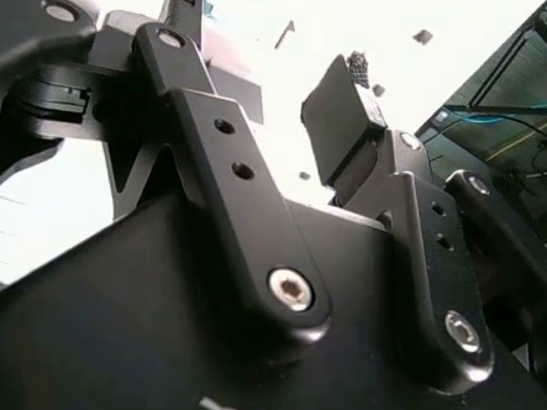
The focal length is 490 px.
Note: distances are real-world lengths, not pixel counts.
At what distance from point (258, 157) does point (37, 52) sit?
0.159 feet

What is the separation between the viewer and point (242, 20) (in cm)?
26.0

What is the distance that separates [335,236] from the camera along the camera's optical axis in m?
0.096

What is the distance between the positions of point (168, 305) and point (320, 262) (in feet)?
0.099

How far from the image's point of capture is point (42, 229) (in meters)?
0.375

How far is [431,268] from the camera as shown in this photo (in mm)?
89

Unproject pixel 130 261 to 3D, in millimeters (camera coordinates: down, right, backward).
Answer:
(8, -21, -72)

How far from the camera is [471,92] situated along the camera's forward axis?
1.248 meters

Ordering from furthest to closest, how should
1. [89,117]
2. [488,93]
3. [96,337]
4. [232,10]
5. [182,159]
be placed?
[488,93]
[232,10]
[89,117]
[182,159]
[96,337]

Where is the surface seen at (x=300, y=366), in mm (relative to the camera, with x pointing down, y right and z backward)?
(23, 4, -70)

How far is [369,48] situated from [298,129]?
64mm

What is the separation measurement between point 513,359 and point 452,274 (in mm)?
21

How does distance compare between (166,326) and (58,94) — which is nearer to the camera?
(166,326)

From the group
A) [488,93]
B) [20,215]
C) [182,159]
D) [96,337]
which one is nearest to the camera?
[96,337]

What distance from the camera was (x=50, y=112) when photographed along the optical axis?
11.0 centimetres

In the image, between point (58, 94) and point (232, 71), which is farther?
point (232, 71)

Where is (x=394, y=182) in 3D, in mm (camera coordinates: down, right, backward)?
(-5, 28, -116)

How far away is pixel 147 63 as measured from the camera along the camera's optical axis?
0.343ft

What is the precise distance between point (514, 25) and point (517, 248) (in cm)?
19.1

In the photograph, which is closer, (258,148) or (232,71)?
(258,148)

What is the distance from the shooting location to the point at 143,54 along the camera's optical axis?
0.107 metres

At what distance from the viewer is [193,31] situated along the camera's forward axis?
0.445 feet

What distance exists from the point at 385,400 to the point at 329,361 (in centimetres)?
1.0
